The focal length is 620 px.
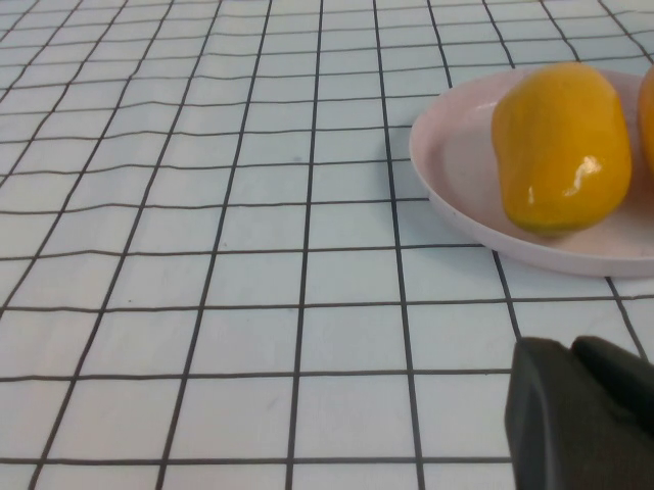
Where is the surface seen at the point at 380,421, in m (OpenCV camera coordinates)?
(0.023, 0.065, 0.249)

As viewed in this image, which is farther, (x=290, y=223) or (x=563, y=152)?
(x=290, y=223)

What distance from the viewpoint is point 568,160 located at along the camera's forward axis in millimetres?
289

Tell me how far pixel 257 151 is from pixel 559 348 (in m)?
0.32

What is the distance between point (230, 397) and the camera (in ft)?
0.86

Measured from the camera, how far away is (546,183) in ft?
0.94

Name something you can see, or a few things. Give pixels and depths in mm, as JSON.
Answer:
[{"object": "fruit", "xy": [561, 148], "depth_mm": 292}, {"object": "pink plate", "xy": [460, 195], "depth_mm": 352}]

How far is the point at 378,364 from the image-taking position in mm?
270

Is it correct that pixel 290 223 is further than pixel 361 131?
No

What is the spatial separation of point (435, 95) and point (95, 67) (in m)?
0.28

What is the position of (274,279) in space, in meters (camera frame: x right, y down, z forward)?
(-0.025, 0.010, 0.314)

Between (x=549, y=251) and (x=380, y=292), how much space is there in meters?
0.08

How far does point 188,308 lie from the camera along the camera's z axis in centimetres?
30.3

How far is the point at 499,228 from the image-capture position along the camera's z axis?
328 millimetres

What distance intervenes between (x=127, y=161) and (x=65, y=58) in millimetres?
190

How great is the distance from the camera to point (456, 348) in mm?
274

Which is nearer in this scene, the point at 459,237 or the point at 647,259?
the point at 647,259

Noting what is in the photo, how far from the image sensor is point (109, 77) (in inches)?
19.73
